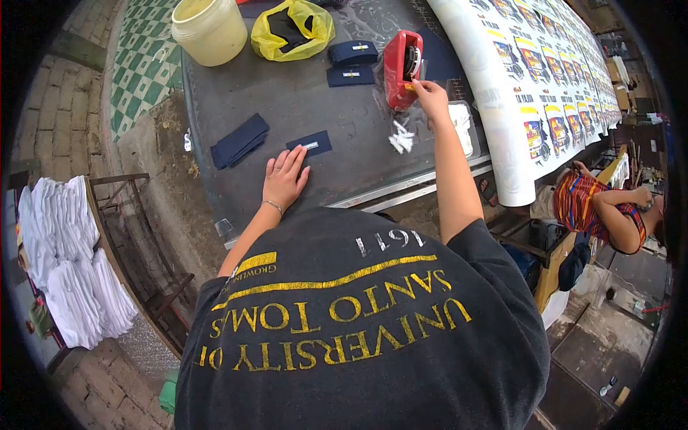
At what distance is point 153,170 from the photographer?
3.487 feet

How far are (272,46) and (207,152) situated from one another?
30.7cm

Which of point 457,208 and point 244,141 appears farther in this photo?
point 244,141

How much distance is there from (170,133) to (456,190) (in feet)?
5.320

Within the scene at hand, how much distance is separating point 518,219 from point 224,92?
6.977 feet

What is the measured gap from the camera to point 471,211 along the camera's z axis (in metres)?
0.324

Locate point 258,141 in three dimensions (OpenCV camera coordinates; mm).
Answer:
(-209, -171, 484)

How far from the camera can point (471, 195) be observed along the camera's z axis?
330mm

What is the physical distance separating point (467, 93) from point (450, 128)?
1.105ft

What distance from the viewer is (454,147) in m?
0.349

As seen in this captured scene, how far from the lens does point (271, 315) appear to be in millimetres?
179

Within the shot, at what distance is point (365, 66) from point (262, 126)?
12.19 inches

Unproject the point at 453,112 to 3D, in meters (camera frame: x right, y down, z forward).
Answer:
(0.301, -0.277, 0.513)

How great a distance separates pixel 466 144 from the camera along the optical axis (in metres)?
0.547

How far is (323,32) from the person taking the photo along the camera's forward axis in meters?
0.378

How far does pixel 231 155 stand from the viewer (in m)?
0.477

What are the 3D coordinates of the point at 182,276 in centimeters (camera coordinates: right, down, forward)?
(-109.9, 43.3, 113.8)

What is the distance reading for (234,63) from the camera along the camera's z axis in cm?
43.2

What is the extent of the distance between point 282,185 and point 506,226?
1728 mm
